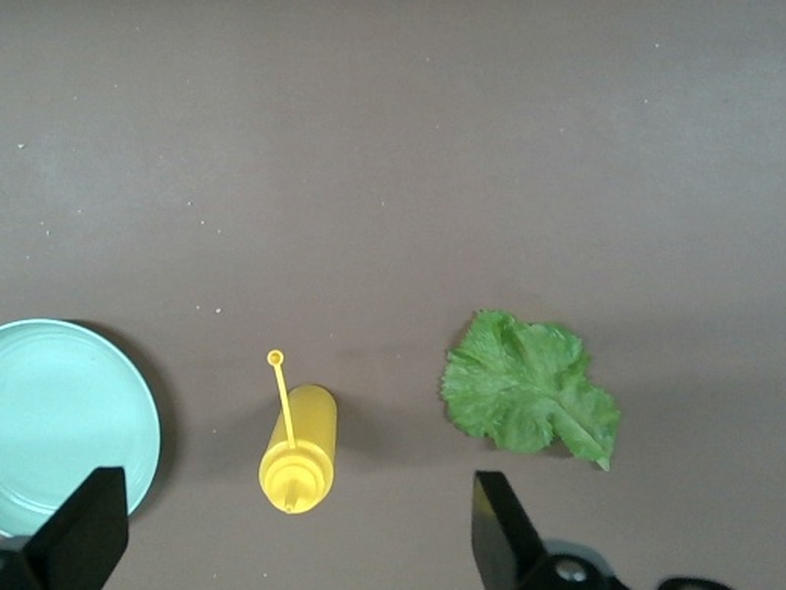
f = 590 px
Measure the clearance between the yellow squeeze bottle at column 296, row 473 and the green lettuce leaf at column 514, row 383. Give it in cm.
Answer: 9.1
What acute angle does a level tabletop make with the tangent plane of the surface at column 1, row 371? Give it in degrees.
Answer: 11
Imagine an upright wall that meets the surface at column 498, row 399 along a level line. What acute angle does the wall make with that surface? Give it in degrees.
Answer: 82
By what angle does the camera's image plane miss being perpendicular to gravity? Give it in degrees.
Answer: 7
